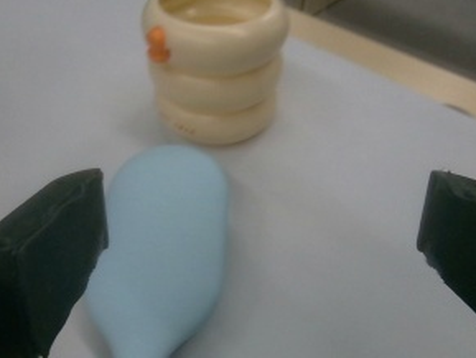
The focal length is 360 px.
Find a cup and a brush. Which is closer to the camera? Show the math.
Cup: pixel (214, 56), depth ≈ 22.7 cm
Brush: pixel (163, 235), depth ≈ 19.2 cm
Depths: 19.2 < 22.7
Closer: brush
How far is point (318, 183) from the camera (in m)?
0.271
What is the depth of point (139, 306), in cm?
17.4
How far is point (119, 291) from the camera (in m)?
0.179
